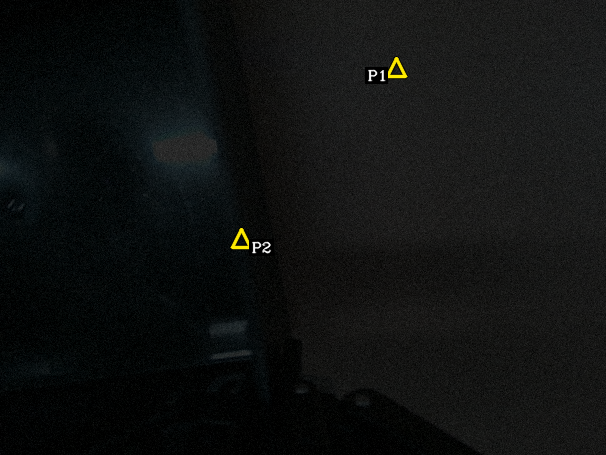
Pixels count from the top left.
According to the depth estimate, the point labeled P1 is 196 mm from the camera.
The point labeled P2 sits 122 mm from the camera.
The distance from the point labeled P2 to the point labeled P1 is 135 mm.
